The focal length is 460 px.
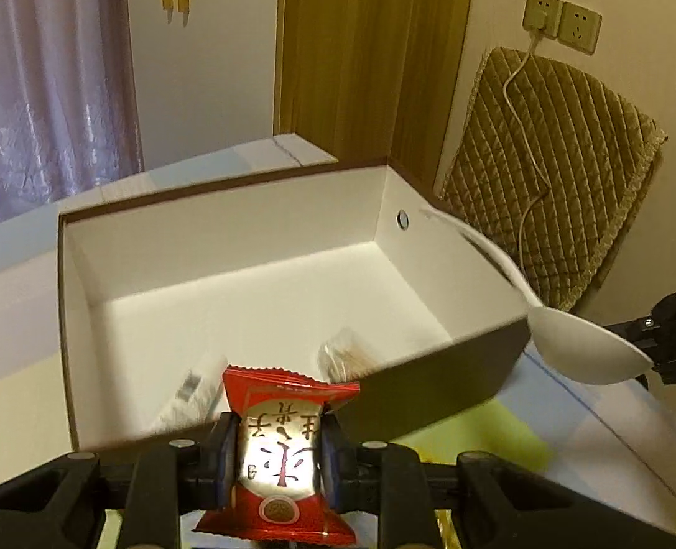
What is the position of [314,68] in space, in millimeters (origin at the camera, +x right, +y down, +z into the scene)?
(-33, -358, 748)

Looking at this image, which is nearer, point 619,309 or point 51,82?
point 619,309

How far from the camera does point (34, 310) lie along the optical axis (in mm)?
414

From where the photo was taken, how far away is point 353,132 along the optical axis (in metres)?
0.900

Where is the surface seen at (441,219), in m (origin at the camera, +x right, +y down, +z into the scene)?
(0.099, -0.053, 0.437)

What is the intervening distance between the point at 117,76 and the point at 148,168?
0.334 metres

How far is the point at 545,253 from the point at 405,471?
3.032 ft

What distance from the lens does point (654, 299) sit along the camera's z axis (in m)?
0.804

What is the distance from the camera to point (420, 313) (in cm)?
48.0

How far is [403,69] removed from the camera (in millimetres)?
890

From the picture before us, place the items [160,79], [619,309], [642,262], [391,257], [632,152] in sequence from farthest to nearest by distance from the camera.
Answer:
[160,79] > [619,309] > [642,262] > [632,152] > [391,257]

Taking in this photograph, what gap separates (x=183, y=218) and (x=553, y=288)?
0.775 metres

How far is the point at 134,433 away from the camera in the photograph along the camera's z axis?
33.2 centimetres

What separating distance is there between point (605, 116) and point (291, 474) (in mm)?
875

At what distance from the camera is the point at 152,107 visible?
1205mm

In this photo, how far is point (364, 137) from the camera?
3.051 ft

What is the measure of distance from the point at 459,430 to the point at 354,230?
0.259 m

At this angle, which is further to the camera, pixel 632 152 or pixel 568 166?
pixel 568 166

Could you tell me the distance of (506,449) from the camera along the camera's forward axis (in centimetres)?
36.6

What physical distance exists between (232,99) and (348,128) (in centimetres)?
23.5

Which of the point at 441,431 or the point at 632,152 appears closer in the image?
the point at 441,431

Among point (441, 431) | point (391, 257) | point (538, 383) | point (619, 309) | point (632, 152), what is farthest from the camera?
point (619, 309)

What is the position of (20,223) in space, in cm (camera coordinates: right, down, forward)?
(-42.7, -7.9, 52.3)
